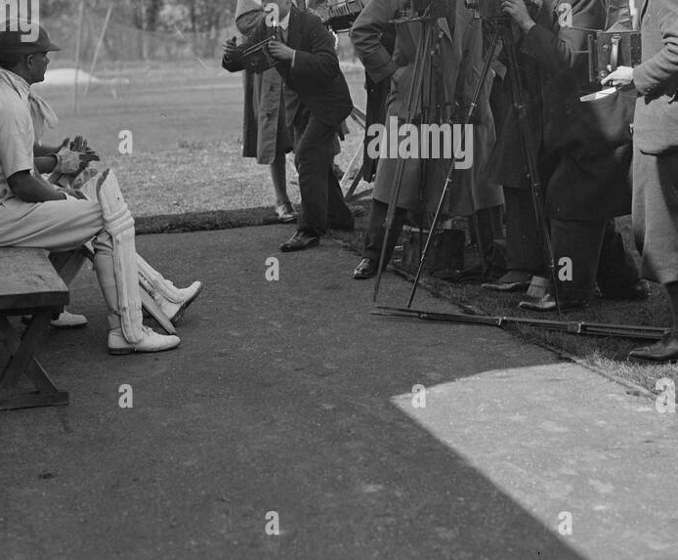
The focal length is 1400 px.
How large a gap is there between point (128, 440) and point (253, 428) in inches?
20.0

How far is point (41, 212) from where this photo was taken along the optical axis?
22.3 ft

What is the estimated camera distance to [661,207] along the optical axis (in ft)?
21.3

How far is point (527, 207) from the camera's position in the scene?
26.7ft

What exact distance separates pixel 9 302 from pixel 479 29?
3.60 metres

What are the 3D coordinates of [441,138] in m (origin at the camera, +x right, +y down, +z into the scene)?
(0.61, -0.85, 8.30)

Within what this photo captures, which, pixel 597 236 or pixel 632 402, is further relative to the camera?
pixel 597 236

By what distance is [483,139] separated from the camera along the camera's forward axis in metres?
8.60

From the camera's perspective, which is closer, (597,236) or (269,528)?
(269,528)

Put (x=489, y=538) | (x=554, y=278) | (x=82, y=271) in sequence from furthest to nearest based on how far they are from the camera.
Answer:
(x=82, y=271), (x=554, y=278), (x=489, y=538)

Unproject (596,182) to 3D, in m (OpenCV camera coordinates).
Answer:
(1.41, -0.53, 7.60)

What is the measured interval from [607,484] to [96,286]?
456 cm

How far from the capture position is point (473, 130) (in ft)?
28.1

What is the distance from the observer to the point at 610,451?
542 centimetres

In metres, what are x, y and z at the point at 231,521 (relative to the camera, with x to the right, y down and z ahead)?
(-0.37, 0.82, 4.86)

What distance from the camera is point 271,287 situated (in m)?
8.57

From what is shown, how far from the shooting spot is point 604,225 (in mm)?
7864

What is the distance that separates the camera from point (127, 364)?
23.1 feet

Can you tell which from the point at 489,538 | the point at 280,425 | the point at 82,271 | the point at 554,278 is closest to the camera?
the point at 489,538

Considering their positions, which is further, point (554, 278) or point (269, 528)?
point (554, 278)

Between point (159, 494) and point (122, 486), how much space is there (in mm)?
186

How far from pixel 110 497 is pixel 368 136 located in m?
5.13

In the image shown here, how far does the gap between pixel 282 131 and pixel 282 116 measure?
0.15 metres
